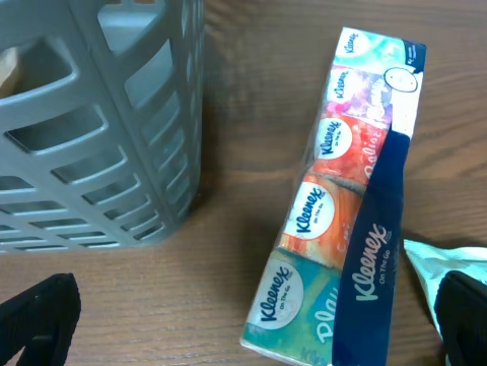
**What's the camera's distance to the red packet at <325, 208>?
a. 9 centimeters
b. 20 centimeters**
b. 20 centimeters

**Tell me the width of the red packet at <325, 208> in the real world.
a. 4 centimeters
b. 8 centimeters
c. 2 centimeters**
a. 4 centimeters

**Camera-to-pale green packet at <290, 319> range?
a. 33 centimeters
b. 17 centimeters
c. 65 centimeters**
b. 17 centimeters

